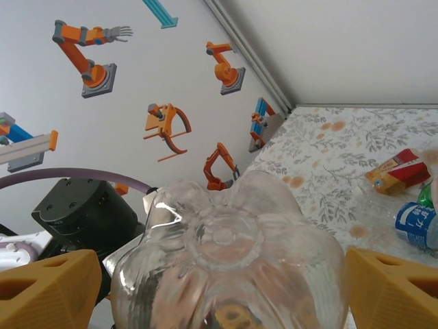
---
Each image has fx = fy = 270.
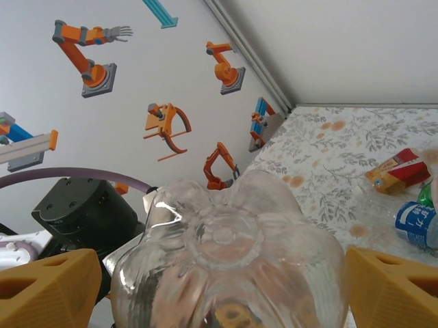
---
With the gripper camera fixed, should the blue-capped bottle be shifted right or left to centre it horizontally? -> Left.
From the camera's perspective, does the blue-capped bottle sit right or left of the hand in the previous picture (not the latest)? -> Right.
